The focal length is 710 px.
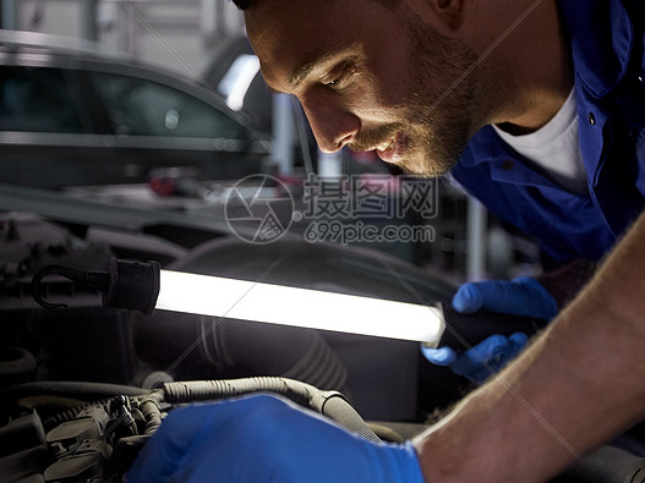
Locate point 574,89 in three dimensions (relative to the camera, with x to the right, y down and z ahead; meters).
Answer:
(0.46, -0.28, 1.28)

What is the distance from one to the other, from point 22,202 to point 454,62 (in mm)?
1459

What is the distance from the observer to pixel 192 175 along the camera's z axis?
4.10 meters

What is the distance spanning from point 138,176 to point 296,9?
3562 millimetres

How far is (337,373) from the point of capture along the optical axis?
1.13m

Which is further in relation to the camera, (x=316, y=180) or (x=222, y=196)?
(x=222, y=196)

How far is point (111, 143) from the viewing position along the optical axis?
4484 millimetres

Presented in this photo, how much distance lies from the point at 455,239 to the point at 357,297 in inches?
118

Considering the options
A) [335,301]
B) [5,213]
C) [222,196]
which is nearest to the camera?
[335,301]

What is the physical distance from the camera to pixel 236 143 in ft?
16.3

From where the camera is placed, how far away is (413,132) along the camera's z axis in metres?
1.26

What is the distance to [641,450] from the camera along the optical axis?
1.05 metres

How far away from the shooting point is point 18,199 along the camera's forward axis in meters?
2.13

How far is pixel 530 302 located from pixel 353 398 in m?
0.42

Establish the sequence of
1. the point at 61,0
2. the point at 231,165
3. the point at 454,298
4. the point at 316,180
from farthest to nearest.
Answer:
the point at 61,0
the point at 231,165
the point at 316,180
the point at 454,298

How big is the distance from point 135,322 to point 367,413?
1.37ft

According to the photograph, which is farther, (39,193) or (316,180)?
(316,180)

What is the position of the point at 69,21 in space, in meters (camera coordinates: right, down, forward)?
(-2.83, -2.47, 7.92)

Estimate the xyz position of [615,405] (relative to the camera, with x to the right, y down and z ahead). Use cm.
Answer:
(24, 14, 60)

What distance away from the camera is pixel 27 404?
98 centimetres

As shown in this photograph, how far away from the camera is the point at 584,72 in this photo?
46.9 inches

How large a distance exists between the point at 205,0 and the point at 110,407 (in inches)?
300

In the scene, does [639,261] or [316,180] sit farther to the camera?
[316,180]
